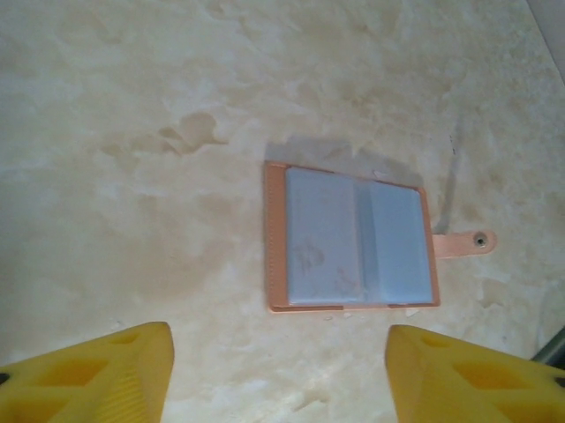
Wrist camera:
The camera sees the spot at pixel column 448, row 263 at a depth of 0.313 m.
The camera sees the spot at pixel column 502, row 194 at a depth of 0.378 m.
Subtracting the depth of the spot at pixel column 179, row 326 from that of the spot at pixel column 387, row 165 gives 0.108 m.
Measured from the camera, the farther of the spot at pixel column 396, row 48 and the spot at pixel column 147, row 204 is the spot at pixel column 396, row 48.
The distance separating the spot at pixel column 179, row 326 and the spot at pixel column 147, row 204 is roughly 0.074 m.
The direct distance between the spot at pixel column 448, row 263 and the spot at pixel column 396, row 48 works out to 0.223 m.
In camera coordinates, the spot at pixel column 29, row 68 has a depth of 0.198 m.
